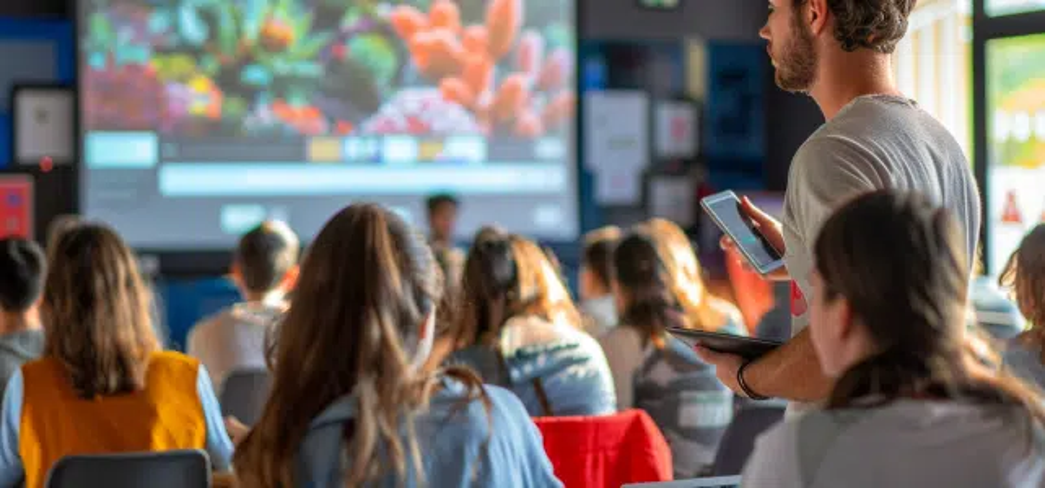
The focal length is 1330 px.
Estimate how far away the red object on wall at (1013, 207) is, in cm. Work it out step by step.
Edge pixels: (1011, 189), (1011, 224)
True span ≈ 15.1 cm
Span in the image = 224 - 189 = 35 px
Distance from the camera = focal length · true span / span in the image = 1330 · 15.1 / 35 = 573.8 cm
